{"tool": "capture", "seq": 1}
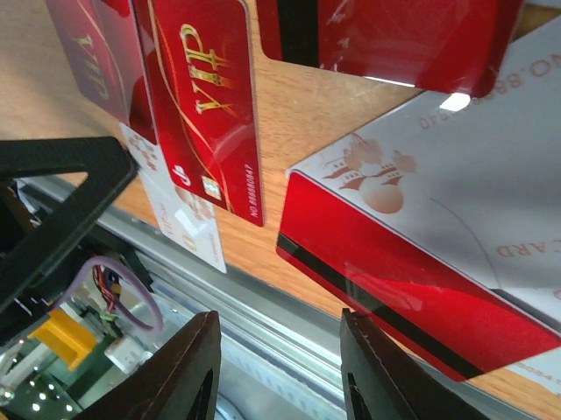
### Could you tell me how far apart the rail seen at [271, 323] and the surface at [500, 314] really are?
~0.135m

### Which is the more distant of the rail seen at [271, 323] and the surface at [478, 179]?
the rail seen at [271, 323]

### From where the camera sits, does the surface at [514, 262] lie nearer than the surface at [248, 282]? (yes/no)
yes

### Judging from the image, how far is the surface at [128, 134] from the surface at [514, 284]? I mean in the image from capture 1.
~0.161m

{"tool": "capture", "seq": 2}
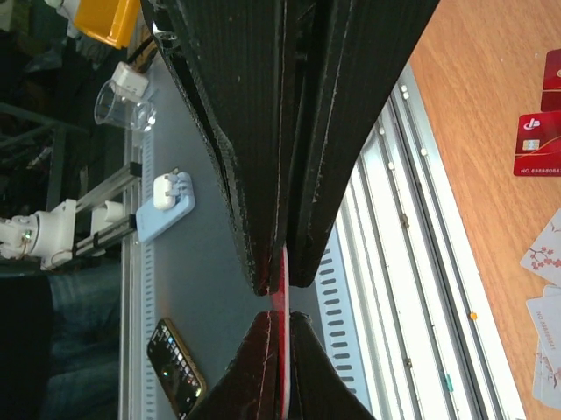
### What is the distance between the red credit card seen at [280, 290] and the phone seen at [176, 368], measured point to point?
~0.496m

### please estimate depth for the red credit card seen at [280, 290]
~0.076m

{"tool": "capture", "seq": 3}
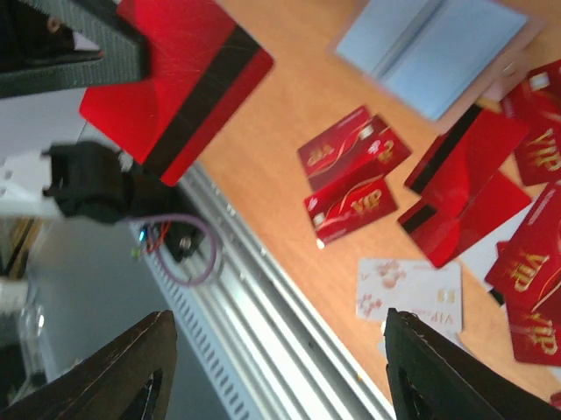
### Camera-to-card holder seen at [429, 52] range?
~0.290m

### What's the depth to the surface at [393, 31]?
~0.312m

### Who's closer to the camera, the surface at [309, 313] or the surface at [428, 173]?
the surface at [428, 173]

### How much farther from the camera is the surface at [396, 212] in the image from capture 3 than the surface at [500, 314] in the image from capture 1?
0.206m

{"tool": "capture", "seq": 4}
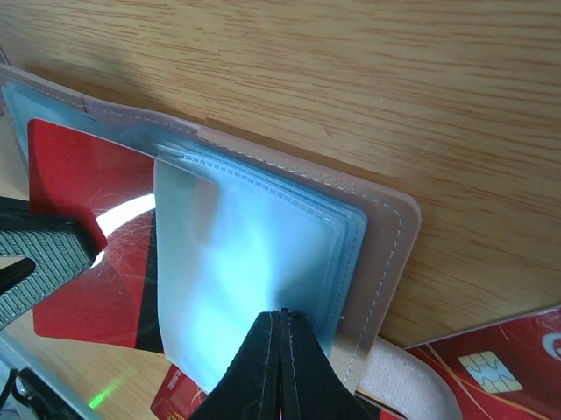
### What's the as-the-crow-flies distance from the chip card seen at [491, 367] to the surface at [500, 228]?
~0.035m

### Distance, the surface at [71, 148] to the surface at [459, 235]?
~0.100m

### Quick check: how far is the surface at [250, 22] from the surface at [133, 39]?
~0.039m

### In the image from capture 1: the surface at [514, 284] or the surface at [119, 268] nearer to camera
the surface at [514, 284]

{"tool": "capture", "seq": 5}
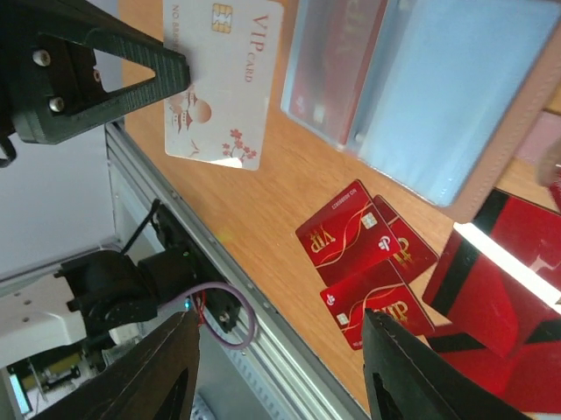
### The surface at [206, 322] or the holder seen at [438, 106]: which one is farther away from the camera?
the surface at [206, 322]

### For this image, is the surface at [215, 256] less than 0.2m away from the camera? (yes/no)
no

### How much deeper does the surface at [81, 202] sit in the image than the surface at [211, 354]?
~0.140m

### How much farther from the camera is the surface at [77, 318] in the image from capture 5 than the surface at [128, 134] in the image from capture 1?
0.181m

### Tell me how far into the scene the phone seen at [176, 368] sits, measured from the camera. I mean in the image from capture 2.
~0.497m

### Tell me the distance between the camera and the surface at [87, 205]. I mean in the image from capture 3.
~0.376m

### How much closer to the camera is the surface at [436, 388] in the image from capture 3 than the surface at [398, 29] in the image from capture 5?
0.099m

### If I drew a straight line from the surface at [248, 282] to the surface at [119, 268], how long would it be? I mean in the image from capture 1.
~0.128m

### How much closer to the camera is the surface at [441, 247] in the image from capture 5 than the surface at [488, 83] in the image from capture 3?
0.071m

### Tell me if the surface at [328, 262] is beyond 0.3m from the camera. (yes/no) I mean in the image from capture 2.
yes

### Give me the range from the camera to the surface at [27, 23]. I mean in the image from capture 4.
~0.114m

